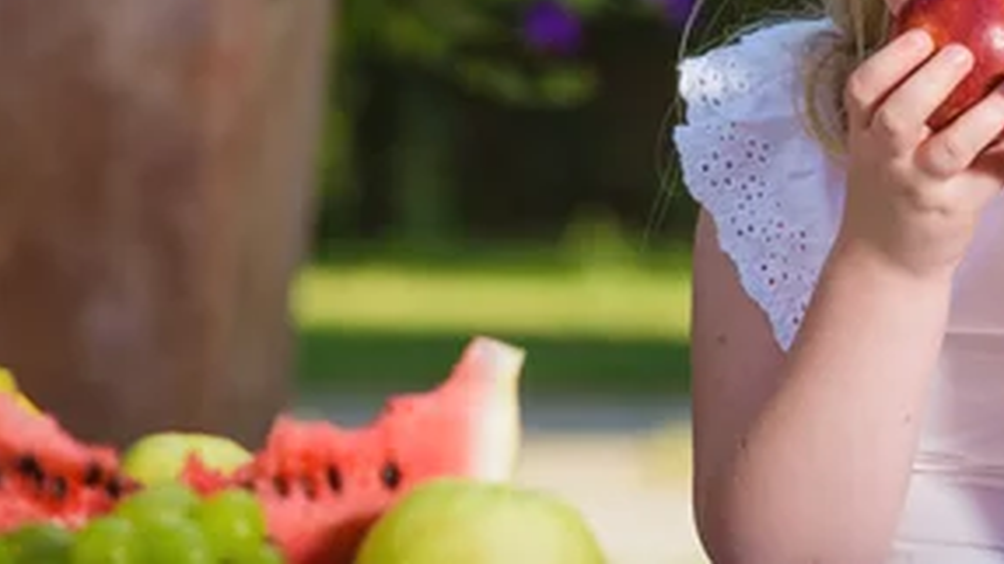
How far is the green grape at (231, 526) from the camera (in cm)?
241.2
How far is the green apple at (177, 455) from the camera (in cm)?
281.7
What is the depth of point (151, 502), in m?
2.424
